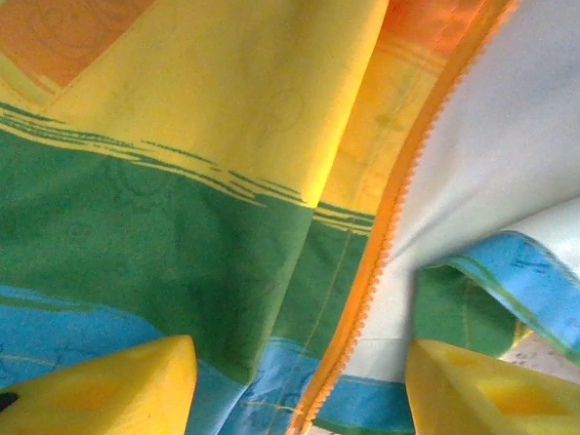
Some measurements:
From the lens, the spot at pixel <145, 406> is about 0.067 metres away.
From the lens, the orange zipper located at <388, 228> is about 0.131 metres away.
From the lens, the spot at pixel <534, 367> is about 0.162 metres away.
